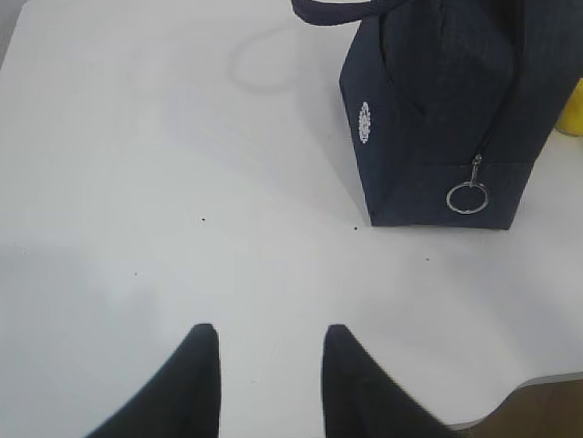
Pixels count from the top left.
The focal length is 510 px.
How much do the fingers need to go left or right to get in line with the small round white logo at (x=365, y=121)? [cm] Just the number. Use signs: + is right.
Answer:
+8.7
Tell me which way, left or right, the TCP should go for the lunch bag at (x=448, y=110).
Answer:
right
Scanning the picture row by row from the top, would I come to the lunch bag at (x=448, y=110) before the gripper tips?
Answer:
yes
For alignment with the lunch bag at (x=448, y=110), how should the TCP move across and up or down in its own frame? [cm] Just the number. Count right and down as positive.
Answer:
+12.1, -2.2
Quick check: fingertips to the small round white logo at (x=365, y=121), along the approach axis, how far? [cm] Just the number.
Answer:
35.0
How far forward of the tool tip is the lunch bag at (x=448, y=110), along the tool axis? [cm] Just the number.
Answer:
24.7
